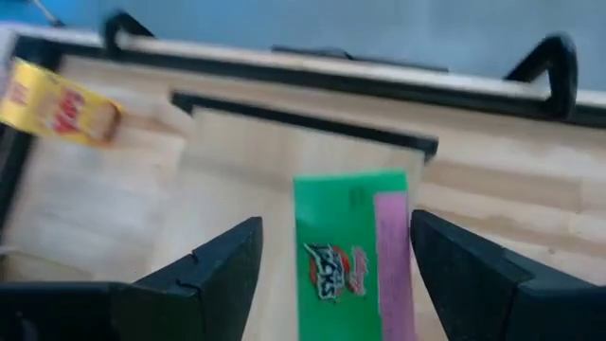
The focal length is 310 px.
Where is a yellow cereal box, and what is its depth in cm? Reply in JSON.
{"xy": [49, 108], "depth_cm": 36.7}
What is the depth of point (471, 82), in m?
0.365
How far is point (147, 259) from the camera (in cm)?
41.2
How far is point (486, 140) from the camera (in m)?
0.362
